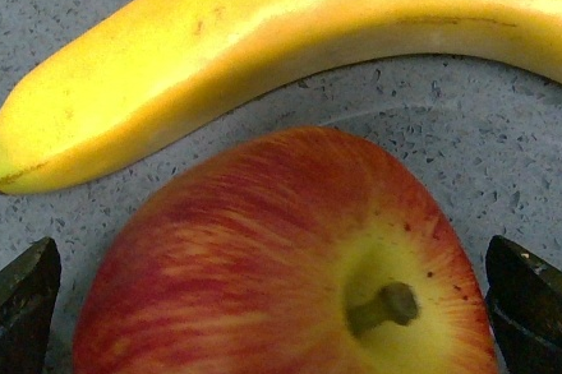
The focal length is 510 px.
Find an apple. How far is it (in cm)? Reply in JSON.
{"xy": [288, 291], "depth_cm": 7.0}
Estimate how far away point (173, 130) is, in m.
0.139
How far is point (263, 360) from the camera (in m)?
0.066
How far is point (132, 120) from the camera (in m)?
0.131
